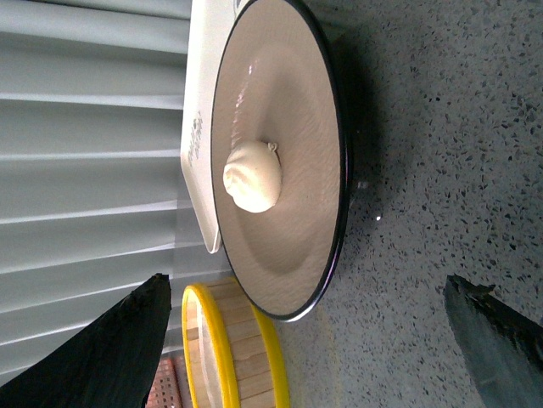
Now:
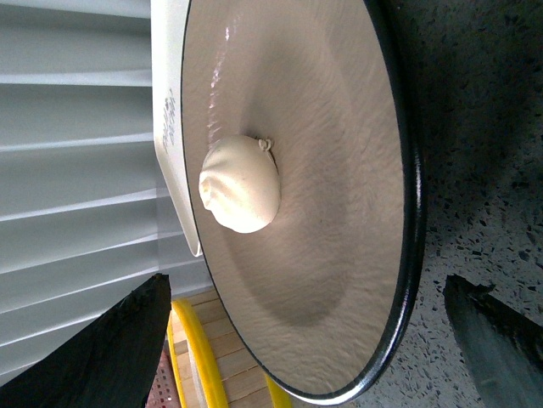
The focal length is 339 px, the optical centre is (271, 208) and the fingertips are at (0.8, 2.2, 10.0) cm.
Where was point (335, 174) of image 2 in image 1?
[316, 162]
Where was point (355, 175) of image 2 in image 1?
[327, 161]
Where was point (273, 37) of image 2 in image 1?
[281, 74]
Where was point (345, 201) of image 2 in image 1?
[322, 179]
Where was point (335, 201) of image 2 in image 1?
[316, 181]
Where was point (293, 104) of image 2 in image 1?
[291, 118]
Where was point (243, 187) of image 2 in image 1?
[256, 174]
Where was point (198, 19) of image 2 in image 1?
[229, 59]
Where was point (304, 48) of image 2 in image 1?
[299, 81]
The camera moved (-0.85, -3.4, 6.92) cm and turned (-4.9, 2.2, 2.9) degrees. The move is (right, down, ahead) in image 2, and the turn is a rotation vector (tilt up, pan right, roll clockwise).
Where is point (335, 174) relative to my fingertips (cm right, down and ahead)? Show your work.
Match in image 1: (316, 162)
Lens distortion: small
Corrected for the turn = (316, 162) rotated by (4.9, -2.2, -2.9) degrees = (300, 130)
Shift in y = 130 - 174 = -44 px
Pixels from centre = 130 - 208 = -78 px
Depth = (focal length * move down - pixels from centre * move ahead) / shift = (339 * (-3.4) - (-78) * 6.92) / (-44) = (-1152.6 - (-539.76)) / (-44) = -612.84 / (-44) = 13.9 cm
Right of the camera = (x - centre x) * depth / focal length = (335 - 271) * 13.9 / 339 = 2.6 cm
Down from the camera = (y - centre y) * depth / focal length = (174 - 208) * 13.9 / 339 = -1.4 cm
From the fingertips = (right, down, depth) - fingertips = (2.6, -1.4, 13.9) - (0.8, 2.2, 10.0) = (1.8, -3.6, 3.9) cm
Would closing now pinch that exact spot? no
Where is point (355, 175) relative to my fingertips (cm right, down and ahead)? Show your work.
Match in image 1: (327, 161)
Lens distortion: small
Corrected for the turn = (327, 161) rotated by (4.9, -2.2, -2.9) degrees = (311, 129)
Shift in y = 129 - 175 = -46 px
Pixels from centre = 129 - 208 = -79 px
Depth = (focal length * move down - pixels from centre * move ahead) / shift = (339 * (-3.4) - (-79) * 6.92) / (-46) = (-1152.6 - (-546.68)) / (-46) = -605.92 / (-46) = 13.2 cm
Right of the camera = (x - centre x) * depth / focal length = (355 - 271) * 13.2 / 339 = 3.3 cm
Down from the camera = (y - centre y) * depth / focal length = (175 - 208) * 13.2 / 339 = -1.3 cm
From the fingertips = (right, down, depth) - fingertips = (3.3, -1.3, 13.2) - (0.8, 2.2, 10.0) = (2.5, -3.5, 3.2) cm
Would closing now pinch that exact spot? no
